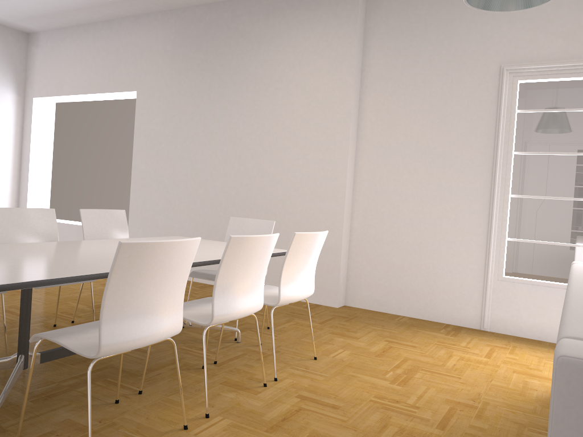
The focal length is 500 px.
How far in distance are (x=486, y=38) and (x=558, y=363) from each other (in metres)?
4.46

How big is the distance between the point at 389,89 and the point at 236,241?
3.36m

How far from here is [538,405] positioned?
3.02 metres

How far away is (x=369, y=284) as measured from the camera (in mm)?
5399

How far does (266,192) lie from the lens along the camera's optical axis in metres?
5.85

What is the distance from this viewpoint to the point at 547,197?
4603 mm

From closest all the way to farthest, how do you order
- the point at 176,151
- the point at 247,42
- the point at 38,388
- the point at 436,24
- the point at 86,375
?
1. the point at 38,388
2. the point at 86,375
3. the point at 436,24
4. the point at 247,42
5. the point at 176,151

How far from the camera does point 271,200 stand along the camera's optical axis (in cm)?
581

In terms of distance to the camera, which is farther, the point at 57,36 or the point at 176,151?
the point at 57,36

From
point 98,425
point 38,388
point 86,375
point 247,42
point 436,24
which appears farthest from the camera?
point 247,42

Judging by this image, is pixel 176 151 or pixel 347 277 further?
pixel 176 151

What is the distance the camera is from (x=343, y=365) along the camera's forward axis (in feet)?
11.5

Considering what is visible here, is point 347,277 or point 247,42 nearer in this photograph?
point 347,277

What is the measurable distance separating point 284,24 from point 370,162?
189cm

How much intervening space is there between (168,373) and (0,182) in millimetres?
6321

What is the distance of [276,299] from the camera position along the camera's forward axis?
334 centimetres

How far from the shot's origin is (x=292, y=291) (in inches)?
128

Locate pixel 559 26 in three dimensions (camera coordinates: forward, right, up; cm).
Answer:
(454, 241, 163)

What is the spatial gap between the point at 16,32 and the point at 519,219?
25.7ft

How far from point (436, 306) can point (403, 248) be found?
0.66 metres

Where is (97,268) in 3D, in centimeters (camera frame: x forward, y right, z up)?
(249, -96, -30)

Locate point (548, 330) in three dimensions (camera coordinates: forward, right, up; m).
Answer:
(4.54, 2.31, -1.11)

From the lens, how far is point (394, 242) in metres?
5.27
